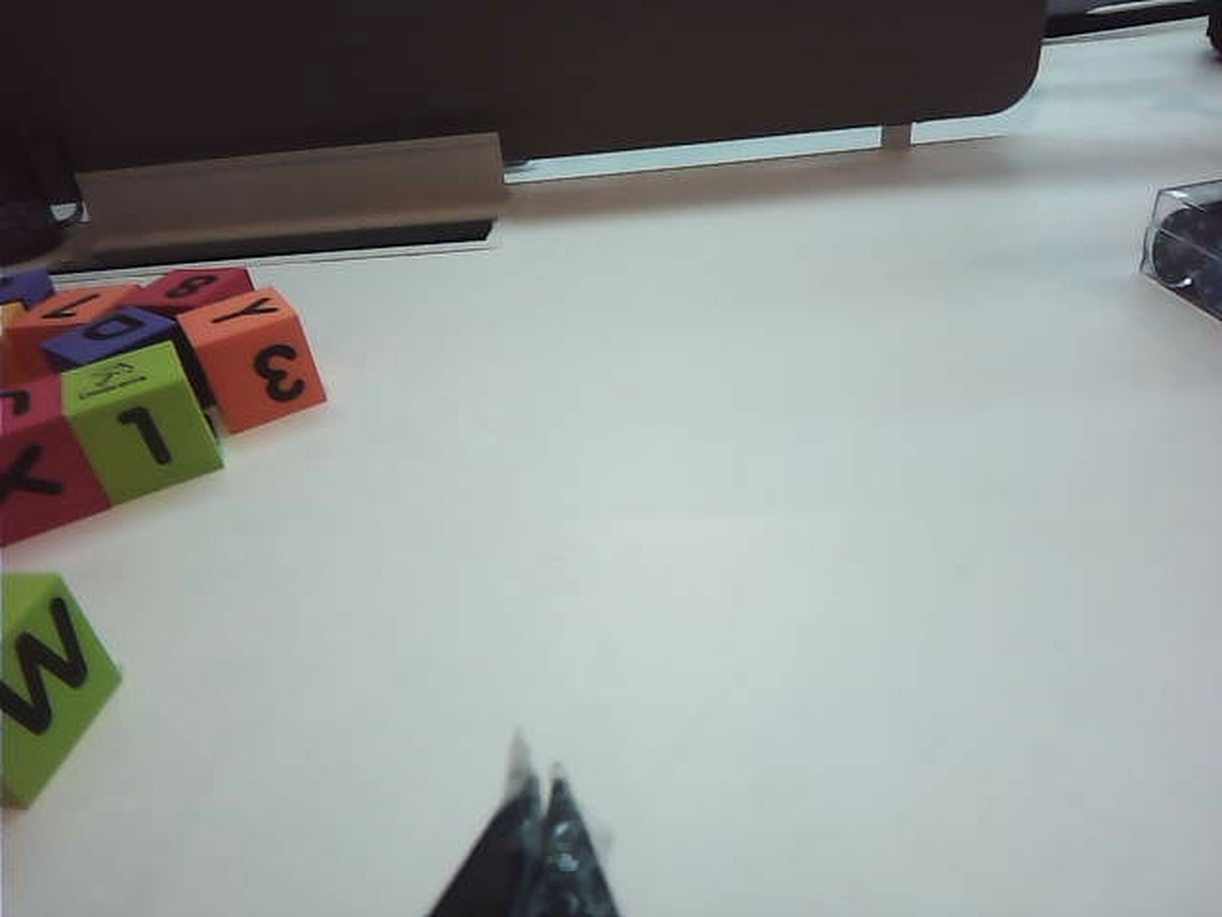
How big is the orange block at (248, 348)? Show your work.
True size ≈ 6.6 cm
Endpoints: (231, 299), (274, 418)
Size in pixels = √((274 - 231)² + (418 - 299)²) = 127 px
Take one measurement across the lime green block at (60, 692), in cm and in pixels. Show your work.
True size ≈ 5.8 cm
Endpoints: (60, 577), (60, 763)
Size in pixels = 763 - 577 = 186 px
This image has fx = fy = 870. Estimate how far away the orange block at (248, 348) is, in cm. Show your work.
Distance from the camera = focal length · true size / size in pixels = 870 · 6.6 / 127 = 45.2 cm
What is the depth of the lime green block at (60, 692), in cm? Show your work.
Distance from the camera = focal length · true size / size in pixels = 870 · 5.8 / 186 = 27.1 cm
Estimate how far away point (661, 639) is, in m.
0.290
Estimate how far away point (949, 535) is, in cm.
31.7
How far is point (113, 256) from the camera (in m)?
0.715
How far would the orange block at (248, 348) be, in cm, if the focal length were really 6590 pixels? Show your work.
Distance from the camera = focal length · true size / size in pixels = 6590 · 6.6 / 127 = 342.5 cm
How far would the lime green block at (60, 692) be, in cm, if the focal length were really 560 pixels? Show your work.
Distance from the camera = focal length · true size / size in pixels = 560 · 5.8 / 186 = 17.5 cm
